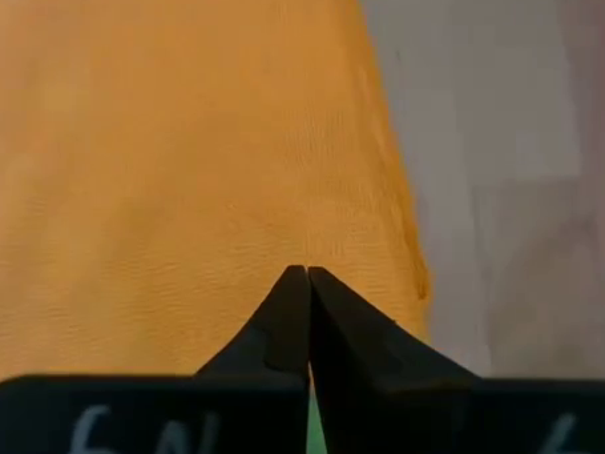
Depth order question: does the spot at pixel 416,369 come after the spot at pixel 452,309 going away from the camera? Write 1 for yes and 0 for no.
0

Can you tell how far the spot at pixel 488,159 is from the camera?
In this image, the depth of the spot at pixel 488,159 is roughly 171 mm.

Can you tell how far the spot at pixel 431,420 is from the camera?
The range from the camera to the spot at pixel 431,420 is 43 mm.

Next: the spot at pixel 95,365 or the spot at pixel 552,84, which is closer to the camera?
Of the spot at pixel 552,84 and the spot at pixel 95,365, the one nearer the lens is the spot at pixel 95,365.

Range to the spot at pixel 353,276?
The depth of the spot at pixel 353,276 is 158 mm.

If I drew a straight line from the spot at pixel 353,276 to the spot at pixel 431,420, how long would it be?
The estimated distance from the spot at pixel 431,420 to the spot at pixel 353,276 is 114 mm.

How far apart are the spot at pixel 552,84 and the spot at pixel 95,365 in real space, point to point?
Between the spot at pixel 552,84 and the spot at pixel 95,365, the distance is 201 mm.

